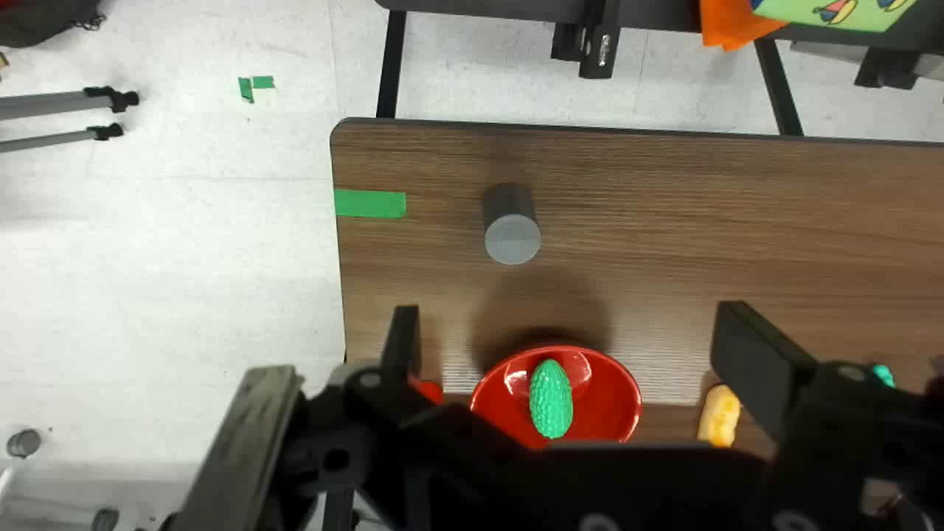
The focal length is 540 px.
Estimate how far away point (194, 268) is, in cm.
130.0
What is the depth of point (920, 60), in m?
0.424
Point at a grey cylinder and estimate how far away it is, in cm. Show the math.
Position in the image: (512, 231)
Opposite edges: (484, 225), (537, 222)
Size in the image = √((537 - 484)² + (225 - 222)²) = 53 px
True size ≈ 3.9 cm
Depth = focal length × true size / size in the image = 540 × 3.9 / 53 = 39.7 cm
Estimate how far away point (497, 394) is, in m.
0.571
